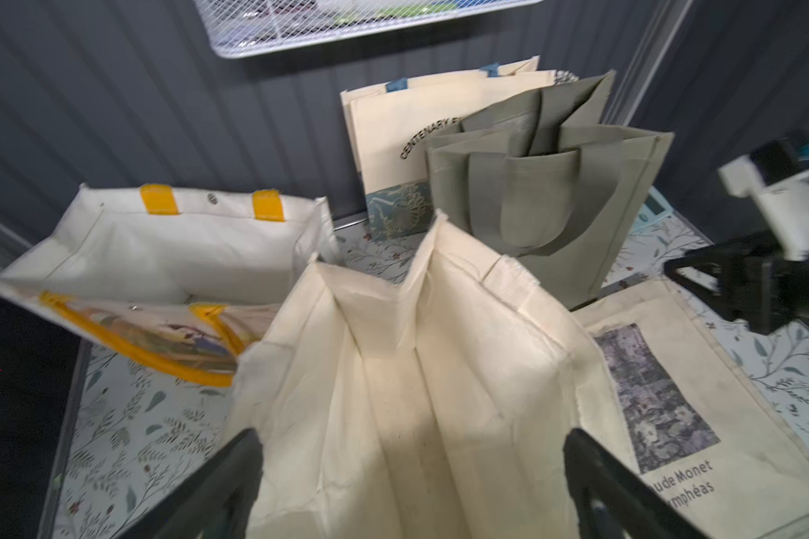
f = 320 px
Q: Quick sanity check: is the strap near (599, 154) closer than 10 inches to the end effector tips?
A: no
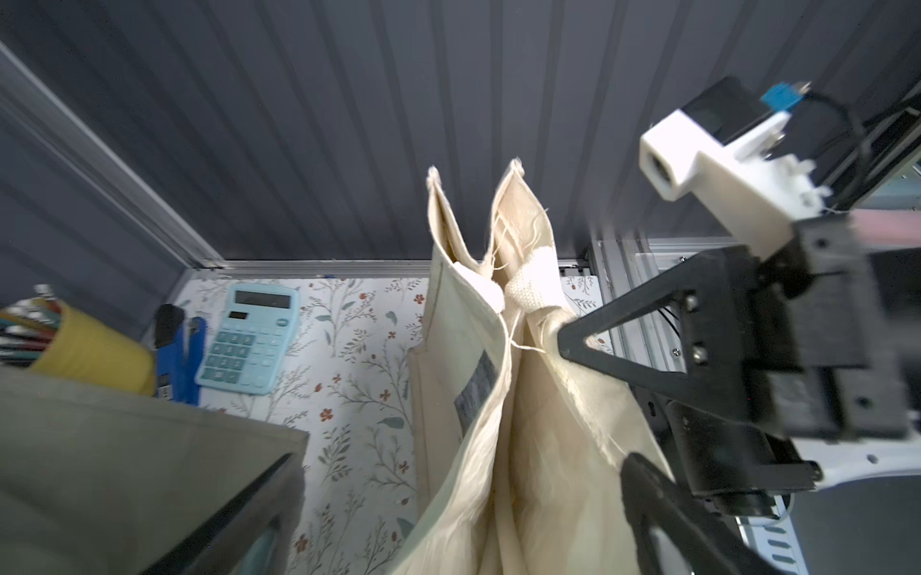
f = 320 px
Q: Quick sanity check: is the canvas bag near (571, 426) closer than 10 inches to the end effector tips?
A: yes
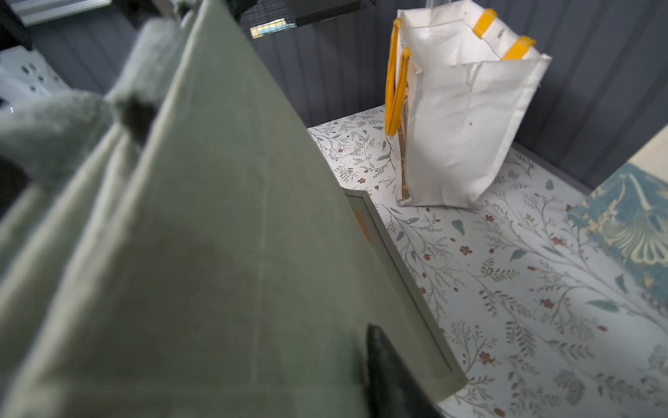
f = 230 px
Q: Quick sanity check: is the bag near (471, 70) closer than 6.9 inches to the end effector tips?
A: no
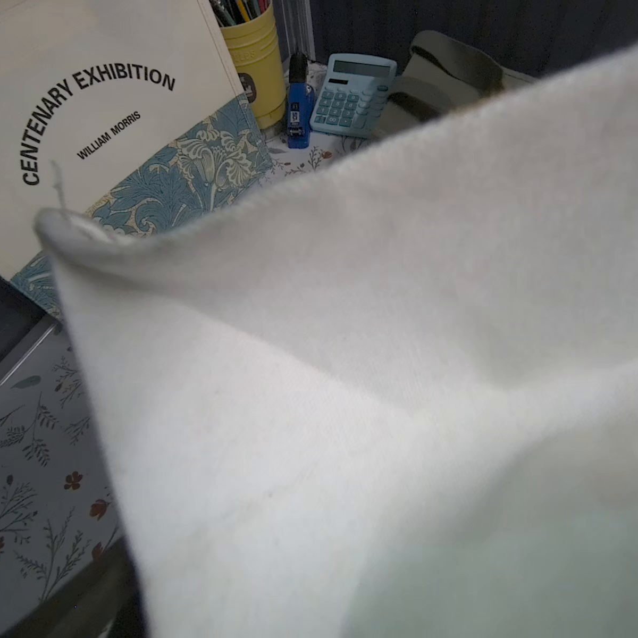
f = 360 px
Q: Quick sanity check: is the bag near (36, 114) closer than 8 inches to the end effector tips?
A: no
